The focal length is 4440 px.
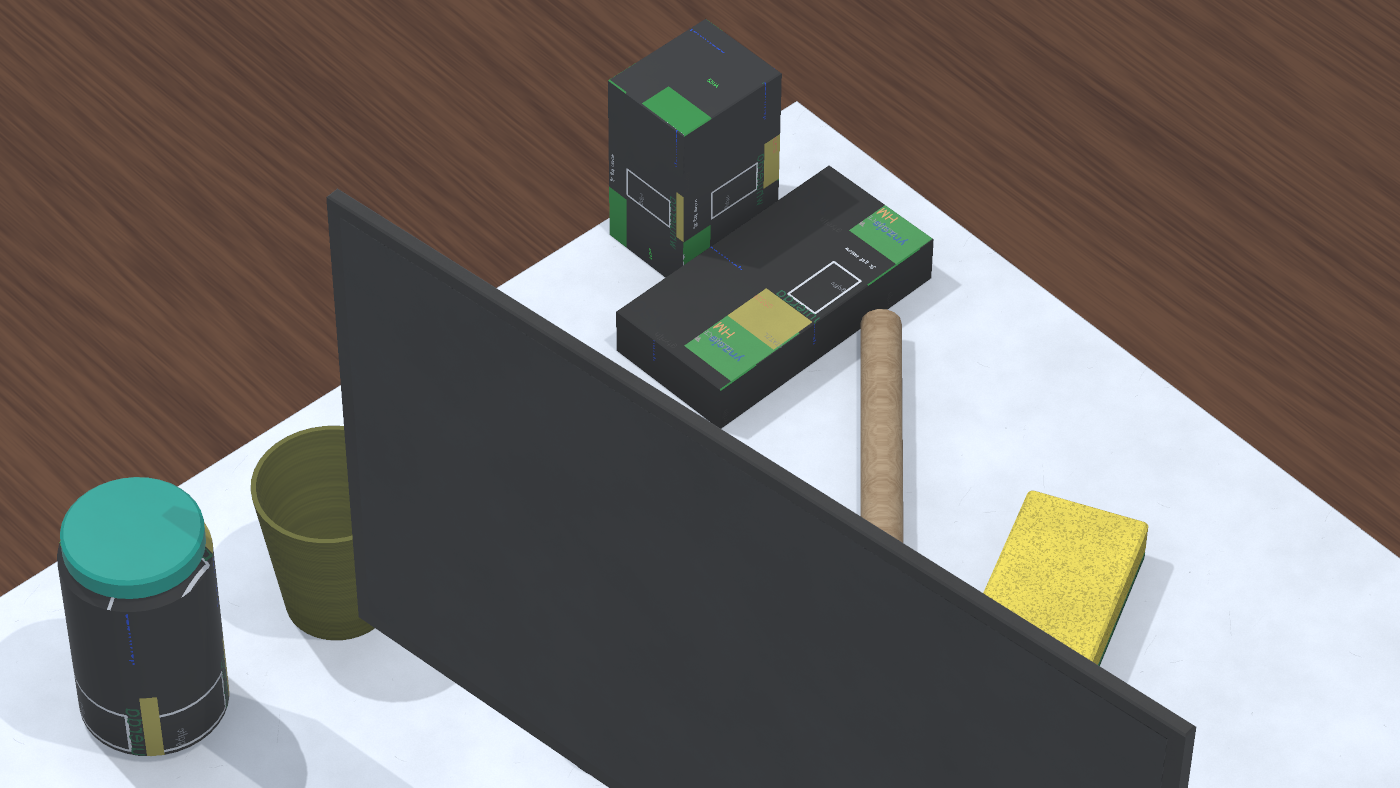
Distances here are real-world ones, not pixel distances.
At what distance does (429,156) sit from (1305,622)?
58.34 inches

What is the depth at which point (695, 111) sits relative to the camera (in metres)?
2.650

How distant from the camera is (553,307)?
2723 millimetres

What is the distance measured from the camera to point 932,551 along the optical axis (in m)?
2.591

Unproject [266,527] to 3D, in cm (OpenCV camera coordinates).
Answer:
(-24.2, 7.4, 247.6)

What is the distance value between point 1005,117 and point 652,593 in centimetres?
179.0

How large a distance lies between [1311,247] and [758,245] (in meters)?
1.200

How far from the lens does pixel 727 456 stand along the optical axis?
6.770 ft

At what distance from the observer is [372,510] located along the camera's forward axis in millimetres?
2324

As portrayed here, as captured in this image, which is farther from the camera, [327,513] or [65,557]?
[327,513]

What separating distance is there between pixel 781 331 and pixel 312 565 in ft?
1.142

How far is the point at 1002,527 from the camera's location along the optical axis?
260.4 cm

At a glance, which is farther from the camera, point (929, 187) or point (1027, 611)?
point (929, 187)

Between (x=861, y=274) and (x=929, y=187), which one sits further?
(x=929, y=187)

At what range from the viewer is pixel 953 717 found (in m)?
2.062

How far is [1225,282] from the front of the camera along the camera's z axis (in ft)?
12.391

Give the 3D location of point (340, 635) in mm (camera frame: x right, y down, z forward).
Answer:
(-205, 138, 2538)
